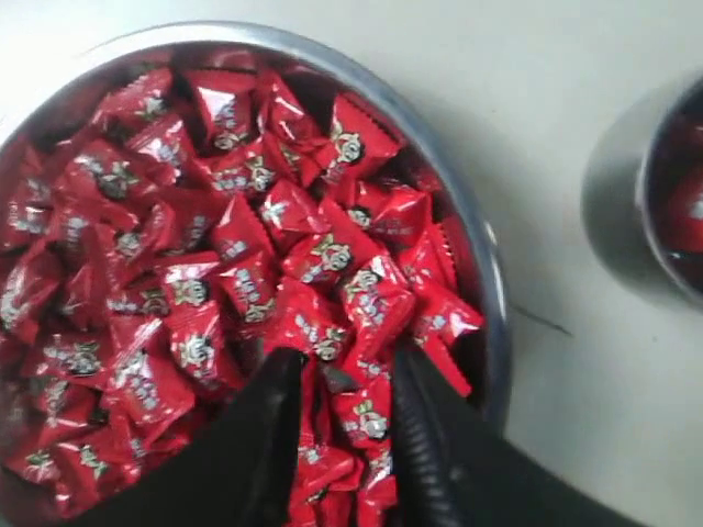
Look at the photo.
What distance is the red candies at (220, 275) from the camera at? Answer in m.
Approx. 0.215 m
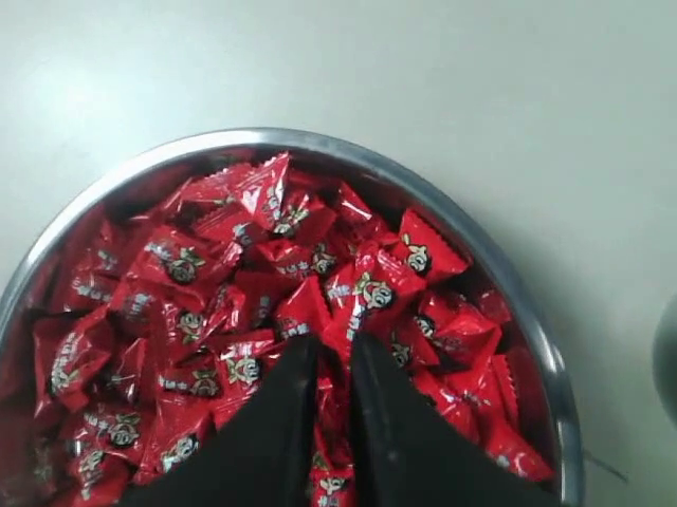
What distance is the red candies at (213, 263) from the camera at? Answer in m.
Approx. 0.206 m
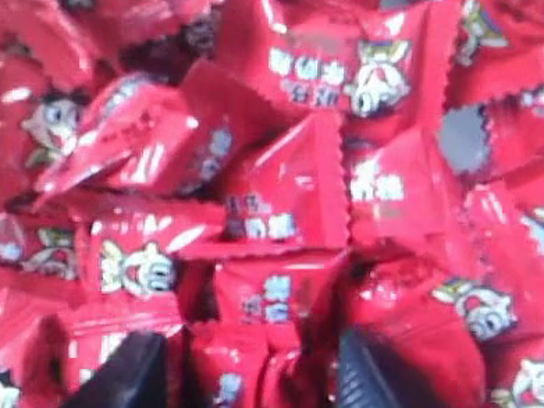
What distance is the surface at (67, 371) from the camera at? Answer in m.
Approx. 0.123 m
